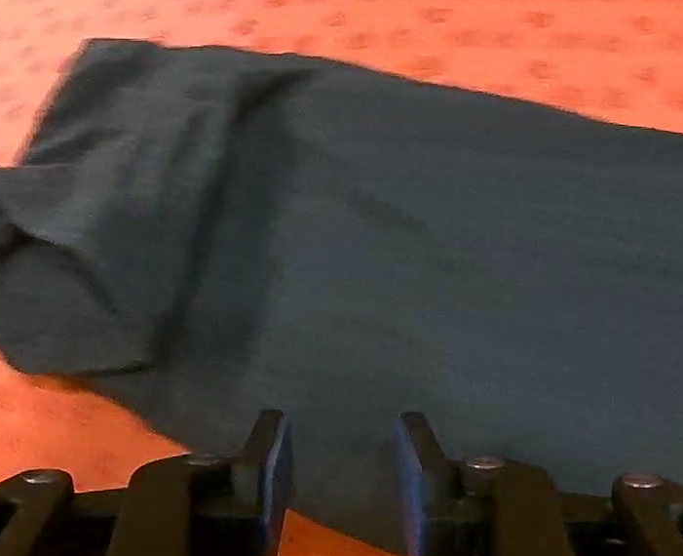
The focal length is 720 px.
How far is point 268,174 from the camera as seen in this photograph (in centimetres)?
27.0

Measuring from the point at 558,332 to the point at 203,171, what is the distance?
134 mm

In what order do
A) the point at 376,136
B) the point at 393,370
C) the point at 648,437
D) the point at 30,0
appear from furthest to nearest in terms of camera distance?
the point at 30,0
the point at 376,136
the point at 393,370
the point at 648,437

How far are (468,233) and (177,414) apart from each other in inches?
4.63

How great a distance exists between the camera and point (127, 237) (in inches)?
9.03

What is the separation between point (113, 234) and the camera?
0.740 feet

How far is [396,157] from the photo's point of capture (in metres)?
0.262

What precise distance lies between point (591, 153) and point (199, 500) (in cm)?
20.0

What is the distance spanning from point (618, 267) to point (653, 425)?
0.180ft

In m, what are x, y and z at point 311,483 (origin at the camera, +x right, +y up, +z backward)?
(-0.009, -0.064, -0.221)

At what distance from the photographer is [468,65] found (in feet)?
0.958

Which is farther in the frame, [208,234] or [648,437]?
[208,234]

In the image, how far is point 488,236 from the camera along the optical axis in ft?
0.800

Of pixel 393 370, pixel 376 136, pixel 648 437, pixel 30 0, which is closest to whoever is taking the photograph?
pixel 648 437

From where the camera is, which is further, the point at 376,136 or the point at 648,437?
the point at 376,136

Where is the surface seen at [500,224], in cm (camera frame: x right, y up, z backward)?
(5.4, 1.8, -24.5)

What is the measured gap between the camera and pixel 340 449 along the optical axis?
223 mm

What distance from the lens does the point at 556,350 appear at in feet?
0.713

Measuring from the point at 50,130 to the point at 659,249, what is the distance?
0.263 m

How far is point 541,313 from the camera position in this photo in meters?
0.225

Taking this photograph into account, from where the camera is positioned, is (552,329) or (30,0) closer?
(552,329)

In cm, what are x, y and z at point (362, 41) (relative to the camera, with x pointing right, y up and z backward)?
(1.0, 10.6, -31.4)
